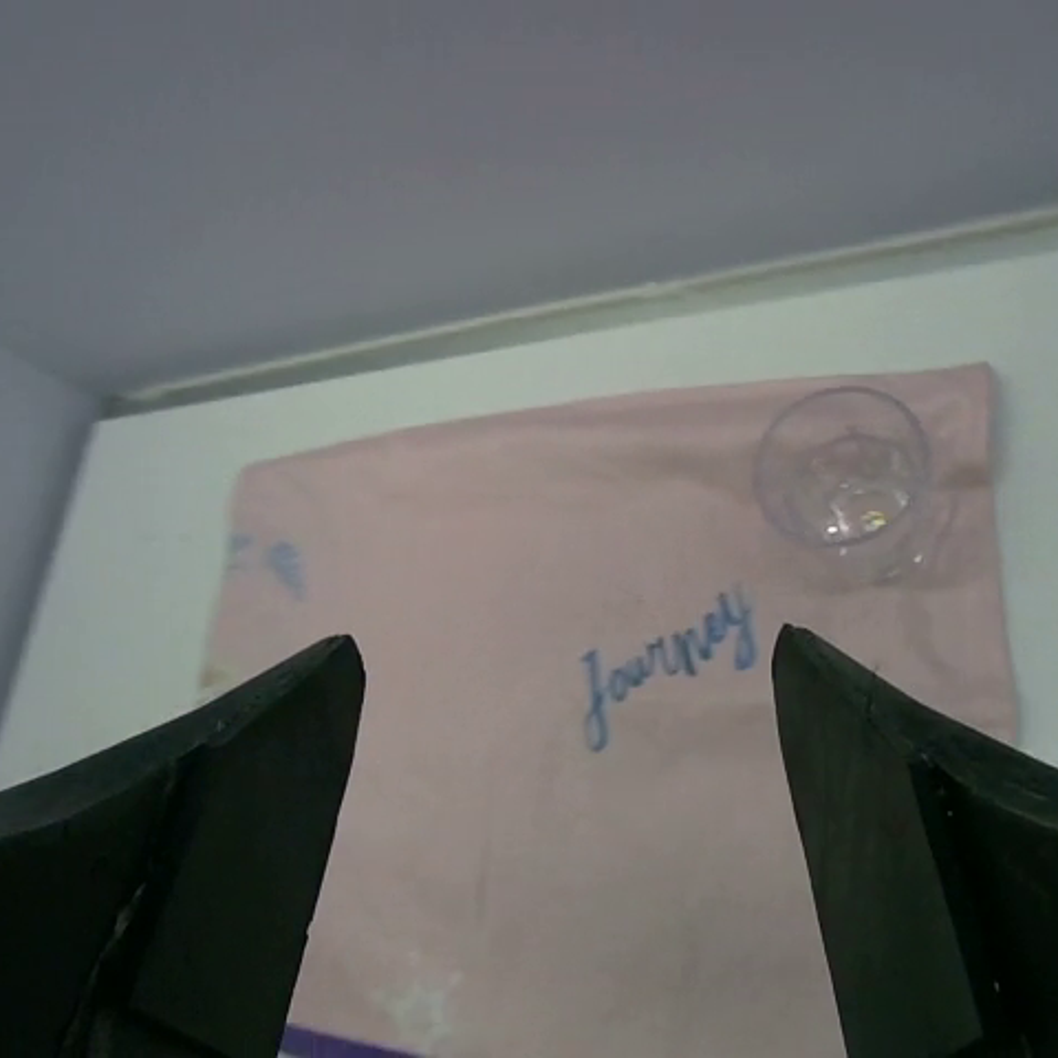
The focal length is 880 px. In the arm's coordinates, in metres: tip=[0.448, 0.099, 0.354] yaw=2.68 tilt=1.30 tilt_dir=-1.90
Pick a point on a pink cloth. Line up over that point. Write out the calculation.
Pink cloth: pixel (571, 876)
Spot straight below the gripper: (881, 810)
Error right in the picture ≈ -0.171 m
Error up in the picture ≈ -0.027 m
Picture right, in the arm's axes = (cos(yaw), sin(yaw)) = (cos(2.68), sin(2.68)) = (-0.895, 0.445)
Picture up, in the arm's axes = (-sin(yaw), cos(yaw)) = (-0.445, -0.895)
Move = error right × picture right + error up × picture up = -0.171 × (-0.895, 0.445) + (-0.027) × (-0.445, -0.895) = (0.165, -0.052) m
Goal = tip + move = (0.448, 0.099) + (0.165, -0.052) = (0.613, 0.047) m
Length of the move = √(0.165² + (-0.052)²) = 0.173 m
Lined up before the move (within 0.02 m)? 0.173 ≥ 0.02, so no
